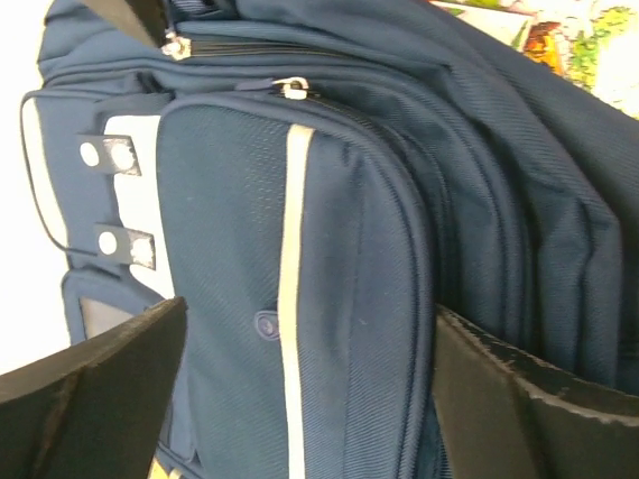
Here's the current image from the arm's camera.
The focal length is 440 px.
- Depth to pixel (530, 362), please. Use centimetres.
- That's 8.9 centimetres.
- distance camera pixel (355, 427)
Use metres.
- 0.158 metres, roughly.
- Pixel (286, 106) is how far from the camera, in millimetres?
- 149 millimetres, roughly.
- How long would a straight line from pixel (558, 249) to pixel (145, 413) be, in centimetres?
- Around 12.0 centimetres, point to point.
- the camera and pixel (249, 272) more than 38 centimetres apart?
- No.
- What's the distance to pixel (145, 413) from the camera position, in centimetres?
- It's roughly 11.3 centimetres from the lens.
